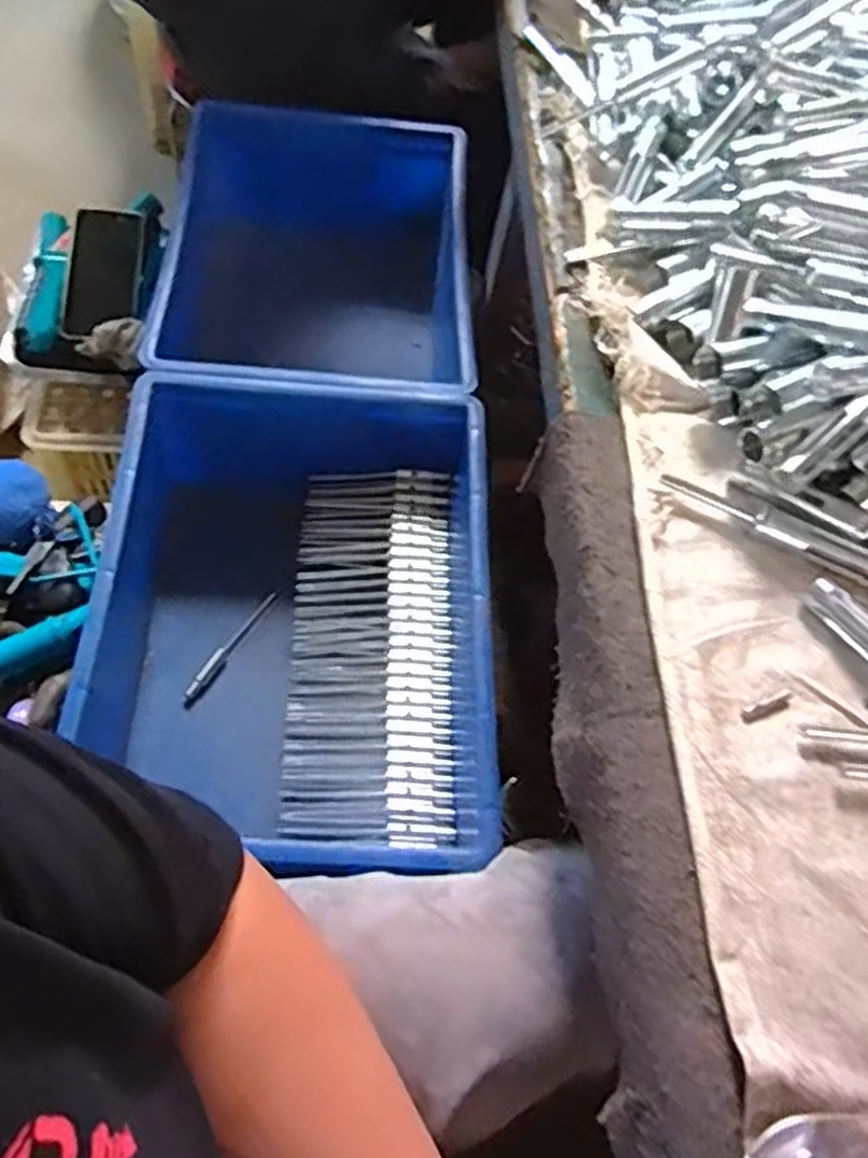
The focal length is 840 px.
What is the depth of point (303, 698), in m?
0.62
